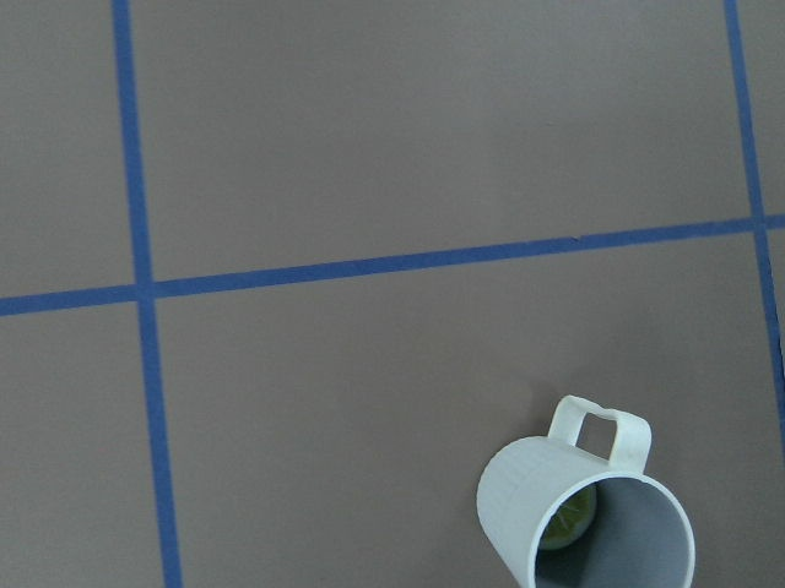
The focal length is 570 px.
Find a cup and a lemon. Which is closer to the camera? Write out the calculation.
Cup: at (639, 542), depth ~ 30.2 cm
Lemon: at (573, 515), depth ~ 34.5 cm
Compare the depths: 30.2 < 34.5
Closer to the camera: cup
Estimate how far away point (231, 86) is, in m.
0.34
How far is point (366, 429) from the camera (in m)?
0.34
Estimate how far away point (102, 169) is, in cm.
32.8
